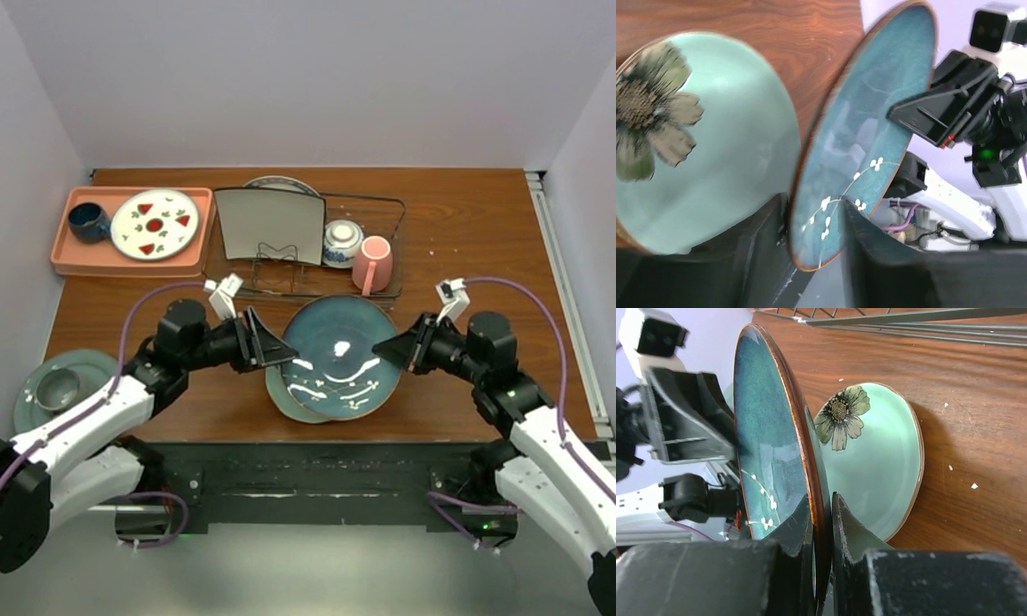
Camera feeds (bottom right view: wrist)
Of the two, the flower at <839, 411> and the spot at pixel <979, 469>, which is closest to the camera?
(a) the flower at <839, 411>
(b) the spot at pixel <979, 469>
(b) the spot at pixel <979, 469>

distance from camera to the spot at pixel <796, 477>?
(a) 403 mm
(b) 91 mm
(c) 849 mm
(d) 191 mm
(d) 191 mm

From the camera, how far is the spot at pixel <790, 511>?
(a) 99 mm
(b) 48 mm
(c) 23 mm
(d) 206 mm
(d) 206 mm

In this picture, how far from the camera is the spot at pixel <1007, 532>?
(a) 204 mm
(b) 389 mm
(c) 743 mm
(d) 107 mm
(a) 204 mm

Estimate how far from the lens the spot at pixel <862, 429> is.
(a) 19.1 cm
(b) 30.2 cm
(b) 30.2 cm

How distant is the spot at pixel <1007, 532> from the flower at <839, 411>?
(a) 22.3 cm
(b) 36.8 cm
(a) 22.3 cm

